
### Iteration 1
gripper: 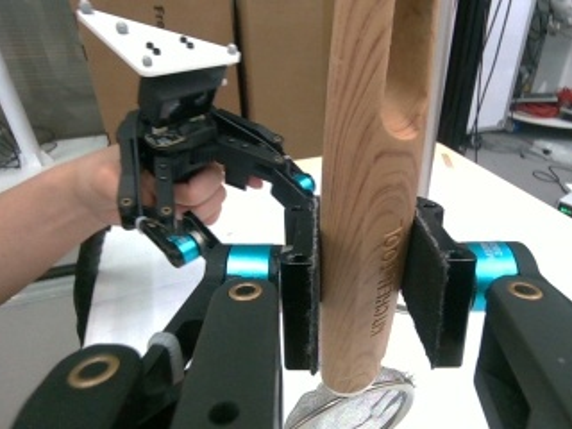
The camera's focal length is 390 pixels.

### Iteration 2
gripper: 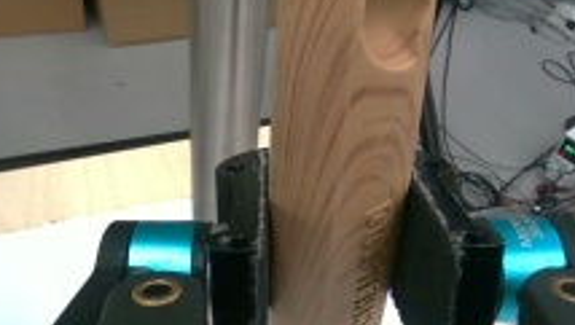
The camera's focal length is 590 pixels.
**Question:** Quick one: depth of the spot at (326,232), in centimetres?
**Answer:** 9.2 centimetres

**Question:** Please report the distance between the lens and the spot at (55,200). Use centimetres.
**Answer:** 54.7 centimetres

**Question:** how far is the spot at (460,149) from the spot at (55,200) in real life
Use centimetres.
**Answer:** 138.9 centimetres

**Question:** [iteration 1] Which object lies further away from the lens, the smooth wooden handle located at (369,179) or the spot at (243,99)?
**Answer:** the spot at (243,99)

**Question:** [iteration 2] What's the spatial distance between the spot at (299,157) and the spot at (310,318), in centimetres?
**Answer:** 3.2 centimetres

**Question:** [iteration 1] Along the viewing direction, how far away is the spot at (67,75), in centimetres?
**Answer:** 242.4 centimetres

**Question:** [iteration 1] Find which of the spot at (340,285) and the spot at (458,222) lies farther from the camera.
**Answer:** the spot at (458,222)

